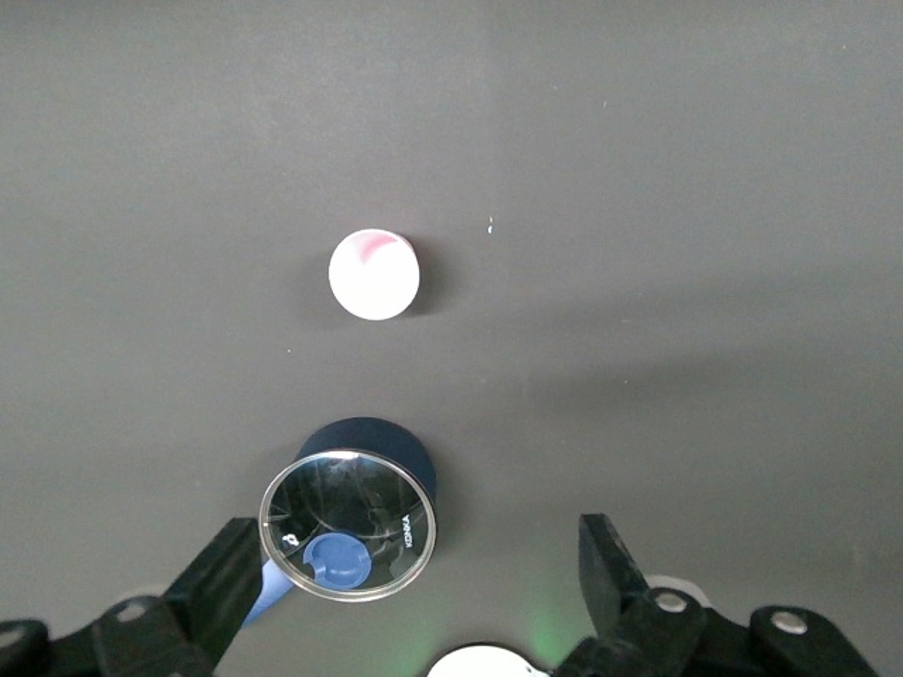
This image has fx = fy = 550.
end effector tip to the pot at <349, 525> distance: 14.7 inches
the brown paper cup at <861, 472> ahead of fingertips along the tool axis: not in view
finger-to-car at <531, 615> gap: not in this picture
